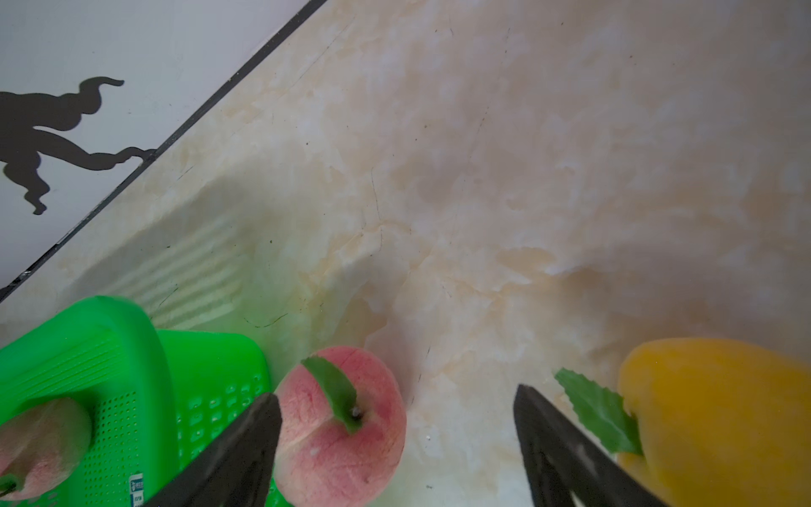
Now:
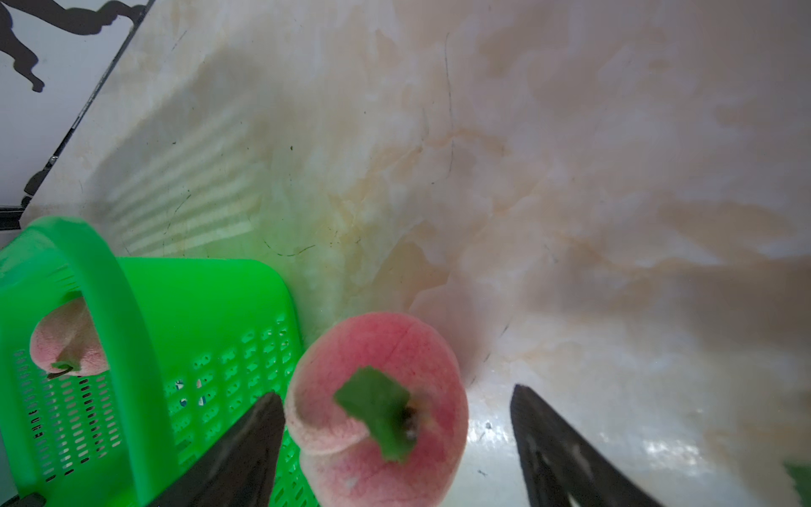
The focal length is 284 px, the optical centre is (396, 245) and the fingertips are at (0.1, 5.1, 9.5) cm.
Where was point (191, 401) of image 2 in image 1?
[185, 435]
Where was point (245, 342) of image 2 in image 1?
[228, 393]
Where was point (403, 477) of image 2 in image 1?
[352, 448]
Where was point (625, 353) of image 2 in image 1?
[500, 350]
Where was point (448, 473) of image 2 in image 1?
[386, 451]
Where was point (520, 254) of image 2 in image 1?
[429, 294]
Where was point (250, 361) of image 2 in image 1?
[231, 409]
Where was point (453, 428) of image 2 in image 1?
[390, 418]
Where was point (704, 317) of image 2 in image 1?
[532, 316]
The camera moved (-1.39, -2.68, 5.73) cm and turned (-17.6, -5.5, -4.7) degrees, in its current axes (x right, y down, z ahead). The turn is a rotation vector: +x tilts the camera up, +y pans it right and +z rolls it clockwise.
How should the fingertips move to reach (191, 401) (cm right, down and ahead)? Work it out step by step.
Same point in image 1: (185, 435)
Lens distortion: small
With the camera's turn undone = (185, 435) rotated by (17.6, 5.5, 4.7) degrees = (238, 308)
Parallax in y = 308 − 401 = -93 px
Pixels from centre = 308 − 245 = 63 px
Depth = (focal length × move down − pixels from centre × move ahead) ÷ parallax = (284 × (-2.68) − 63 × 5.73) ÷ (-93) = (-761.12 − 360.99) ÷ (-93) = -1122.11 ÷ (-93) = 12.1 cm
Right of the camera ≈ -8.8 cm
Down from the camera ≈ 6.3 cm
Offset = (right, down, depth) − fingertips = (-8.8, 6.3, 12.1) − (0.1, 5.1, 9.5) = (-8.9, 1.2, 2.6) cm
Between the fingers? no
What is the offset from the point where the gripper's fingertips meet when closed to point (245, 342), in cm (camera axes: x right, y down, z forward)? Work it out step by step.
Same point in image 1: (228, 393)
Lens distortion: small, but non-square pixels can throw off triangulation
Depth by eye ≈ 14.3 cm
Right of the camera ≈ -7.6 cm
Down from the camera ≈ 4.6 cm
Offset = (right, down, depth) − fingertips = (-7.6, 4.6, 14.3) − (0.1, 5.1, 9.5) = (-7.7, -0.5, 4.8) cm
Between the fingers? no
